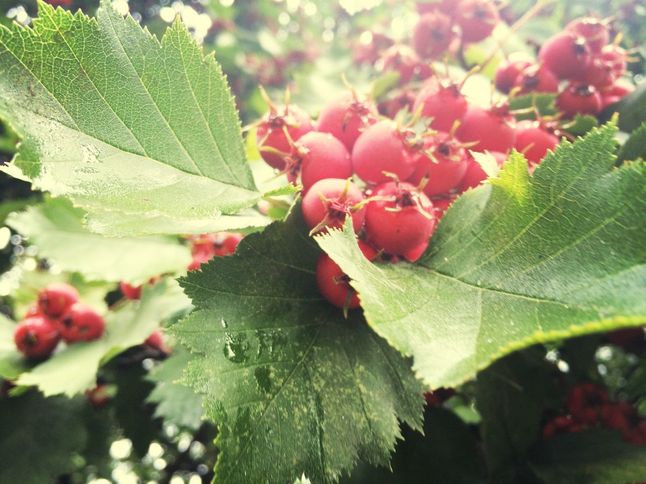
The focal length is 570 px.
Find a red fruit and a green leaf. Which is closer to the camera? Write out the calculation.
Red fruit: at (399, 218), depth ≈ 11.1 cm
Green leaf: at (96, 247), depth ≈ 18.2 cm
Depths: 11.1 < 18.2
Closer: red fruit
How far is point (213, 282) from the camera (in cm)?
11.1
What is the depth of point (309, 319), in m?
0.11
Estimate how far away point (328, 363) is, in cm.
10.9
